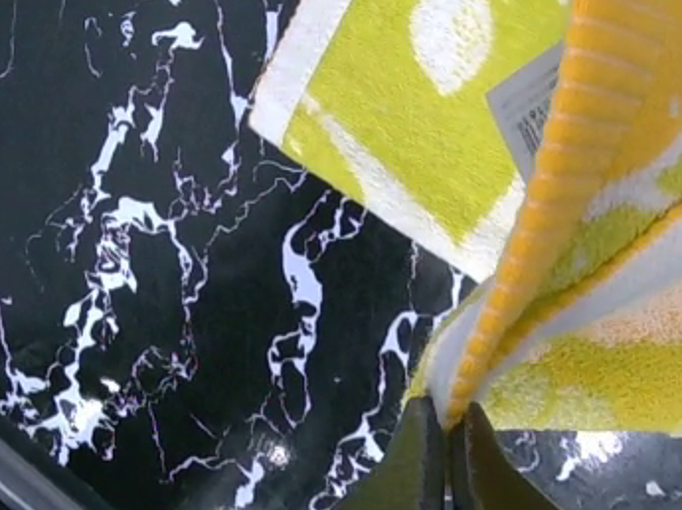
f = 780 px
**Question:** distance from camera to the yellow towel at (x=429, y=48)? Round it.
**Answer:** approx. 10 inches

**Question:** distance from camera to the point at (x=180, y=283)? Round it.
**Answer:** approx. 14 inches

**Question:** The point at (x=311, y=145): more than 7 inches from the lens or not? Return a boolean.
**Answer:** true

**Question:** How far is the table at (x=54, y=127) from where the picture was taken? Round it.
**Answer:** approx. 14 inches

